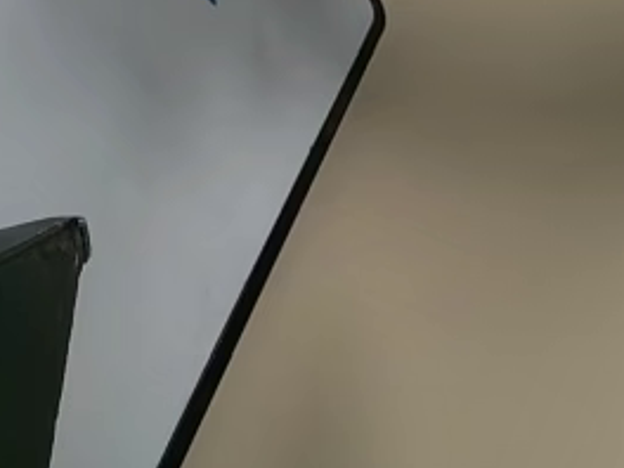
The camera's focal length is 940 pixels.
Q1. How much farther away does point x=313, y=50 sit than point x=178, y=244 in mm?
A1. ~59 mm

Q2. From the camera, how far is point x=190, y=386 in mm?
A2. ~207 mm

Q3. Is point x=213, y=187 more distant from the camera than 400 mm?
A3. no

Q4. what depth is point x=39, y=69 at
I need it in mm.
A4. ~209 mm

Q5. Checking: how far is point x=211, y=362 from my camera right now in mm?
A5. ~213 mm

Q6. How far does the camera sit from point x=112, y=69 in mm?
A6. ~224 mm

